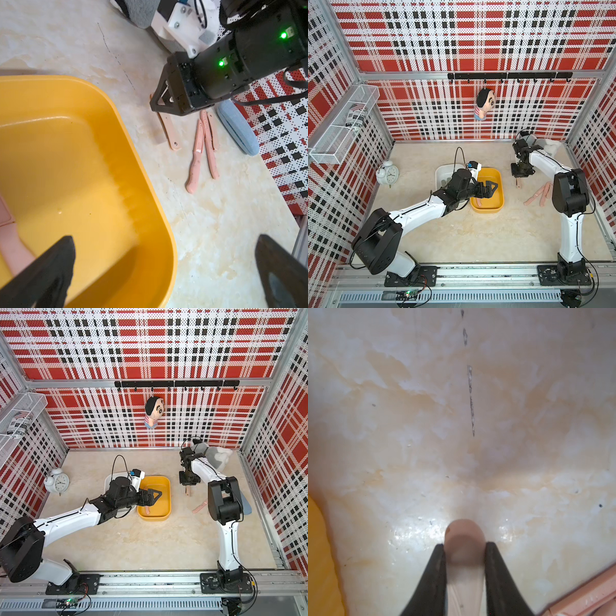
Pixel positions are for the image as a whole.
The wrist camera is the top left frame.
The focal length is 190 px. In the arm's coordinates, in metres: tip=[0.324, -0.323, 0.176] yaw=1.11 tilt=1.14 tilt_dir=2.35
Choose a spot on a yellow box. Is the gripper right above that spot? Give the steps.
Yellow box: at (15, 83)
Where the gripper would land: (78, 256)
Gap right in the image: about -0.105 m
Gap up in the image: about 0.133 m
Image right, in the arm's axes = (cos(yaw), sin(yaw)) = (cos(1.11), sin(1.11)) = (0.445, 0.896)
Image up, in the arm's axes = (-sin(yaw), cos(yaw)) = (-0.896, 0.445)
Move = gap right * image right + gap up * image up = -0.105 * (0.445, 0.896) + 0.133 * (-0.896, 0.445) = (-0.166, -0.035) m
New position = tip + move = (0.324, -0.323) + (-0.166, -0.035) = (0.158, -0.358) m
Distance to move = sqrt((-0.166)^2 + (-0.035)^2) = 0.170 m
Lined up (within 0.02 m)? 0.170 >= 0.02, so no
